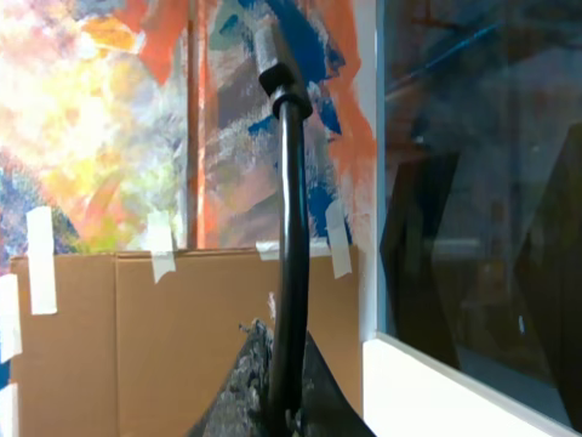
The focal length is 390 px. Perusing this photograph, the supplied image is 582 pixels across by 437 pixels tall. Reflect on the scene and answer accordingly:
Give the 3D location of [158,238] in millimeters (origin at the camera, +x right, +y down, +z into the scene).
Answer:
(-311, 47, 905)

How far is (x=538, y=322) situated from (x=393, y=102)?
663mm

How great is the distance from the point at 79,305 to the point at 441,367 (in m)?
0.79

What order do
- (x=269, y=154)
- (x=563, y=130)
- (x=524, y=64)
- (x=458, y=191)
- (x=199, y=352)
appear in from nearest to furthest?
(x=563, y=130)
(x=524, y=64)
(x=458, y=191)
(x=199, y=352)
(x=269, y=154)

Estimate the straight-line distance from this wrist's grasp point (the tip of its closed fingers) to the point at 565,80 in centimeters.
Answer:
69.2

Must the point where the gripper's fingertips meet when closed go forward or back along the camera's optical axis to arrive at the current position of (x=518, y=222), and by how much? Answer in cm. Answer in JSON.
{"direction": "forward", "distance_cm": 56.6}

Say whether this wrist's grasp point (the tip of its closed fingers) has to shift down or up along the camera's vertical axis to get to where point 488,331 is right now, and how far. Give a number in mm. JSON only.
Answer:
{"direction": "down", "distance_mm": 168}

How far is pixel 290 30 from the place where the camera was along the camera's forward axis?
1.01 metres

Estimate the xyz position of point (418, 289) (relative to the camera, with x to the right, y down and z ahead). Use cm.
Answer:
(29.5, 16.5, 92.9)

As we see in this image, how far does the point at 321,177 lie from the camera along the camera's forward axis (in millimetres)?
1027

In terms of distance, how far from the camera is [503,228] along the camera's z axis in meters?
0.69

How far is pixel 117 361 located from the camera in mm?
866

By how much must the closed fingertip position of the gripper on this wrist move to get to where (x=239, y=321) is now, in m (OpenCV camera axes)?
(-0.121, 0.214, 0.855)

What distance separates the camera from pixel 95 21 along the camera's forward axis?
86.3 centimetres

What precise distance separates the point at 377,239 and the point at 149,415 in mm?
709

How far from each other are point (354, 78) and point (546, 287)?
0.69 meters

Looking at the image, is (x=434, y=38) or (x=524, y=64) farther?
(x=434, y=38)

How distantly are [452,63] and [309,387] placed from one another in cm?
92.9

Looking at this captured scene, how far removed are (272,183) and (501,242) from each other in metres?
0.52

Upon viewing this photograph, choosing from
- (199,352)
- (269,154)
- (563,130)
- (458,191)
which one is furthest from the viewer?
(269,154)

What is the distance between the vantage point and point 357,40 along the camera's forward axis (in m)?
1.06

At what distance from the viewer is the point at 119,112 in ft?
2.88

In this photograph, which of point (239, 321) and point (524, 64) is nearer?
point (524, 64)

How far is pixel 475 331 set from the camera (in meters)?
0.74

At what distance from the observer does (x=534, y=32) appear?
0.67 meters

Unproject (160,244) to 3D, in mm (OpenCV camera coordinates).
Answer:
(-306, 61, 906)

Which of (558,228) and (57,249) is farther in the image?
(57,249)
